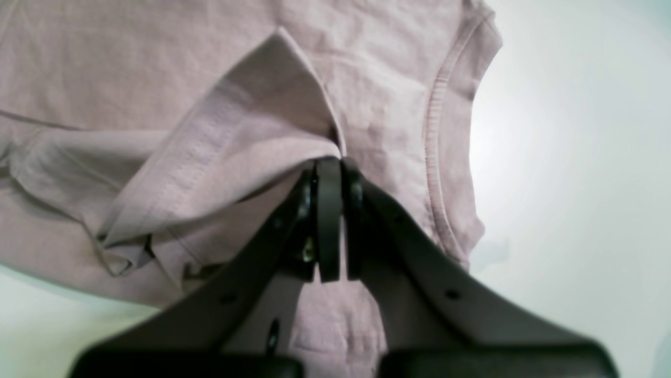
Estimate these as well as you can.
> Give me the range from the camera to the surface at 41,40. (Unit: centimetres) No need to be exact.
16
> Estimate how far from the lens the surface at 571,292 is. (Unit: centimetres) No need to be exact.
19
> Find the distance between the surface at 391,304 and the surface at 41,40. (Unit: centimetres) No need to be exact.
23
